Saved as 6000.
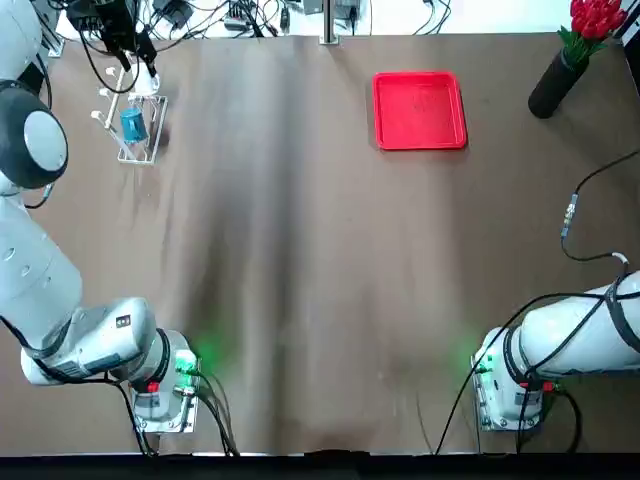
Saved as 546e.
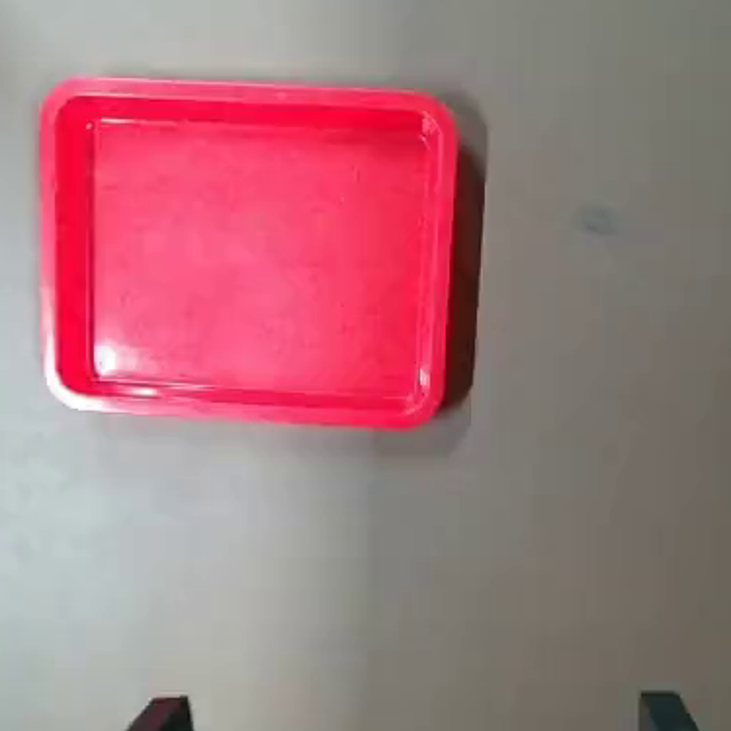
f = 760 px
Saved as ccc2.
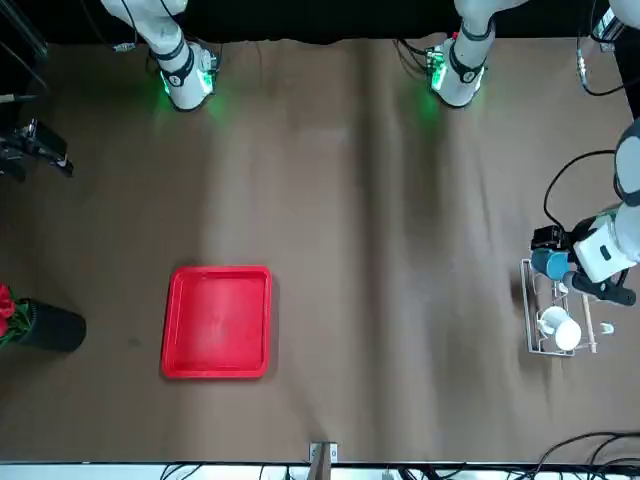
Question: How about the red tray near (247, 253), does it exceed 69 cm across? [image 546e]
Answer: No

